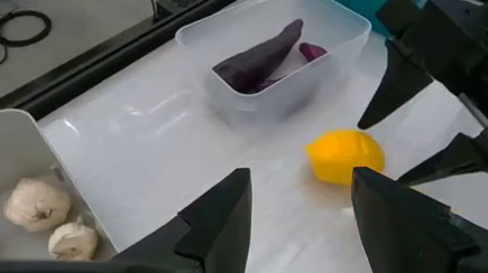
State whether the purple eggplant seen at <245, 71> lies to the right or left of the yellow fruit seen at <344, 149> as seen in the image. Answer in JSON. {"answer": "left"}
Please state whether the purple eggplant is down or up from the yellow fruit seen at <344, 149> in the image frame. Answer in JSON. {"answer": "up"}
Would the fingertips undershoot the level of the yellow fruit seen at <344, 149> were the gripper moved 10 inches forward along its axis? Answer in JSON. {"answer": false}
